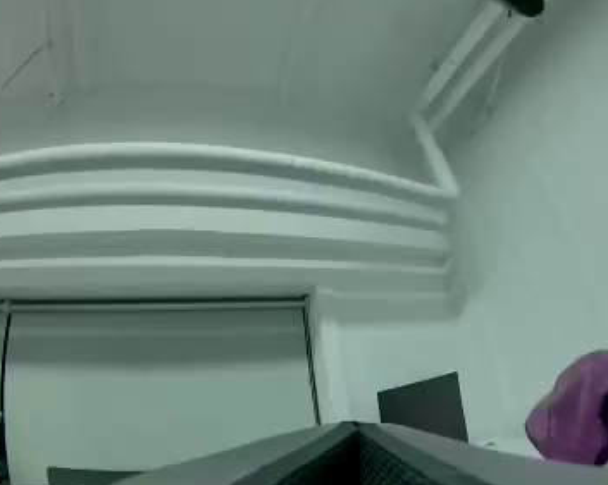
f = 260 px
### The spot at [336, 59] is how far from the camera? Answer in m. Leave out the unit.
1.83

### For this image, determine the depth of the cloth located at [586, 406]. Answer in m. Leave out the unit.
0.11

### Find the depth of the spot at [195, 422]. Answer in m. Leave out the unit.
1.05

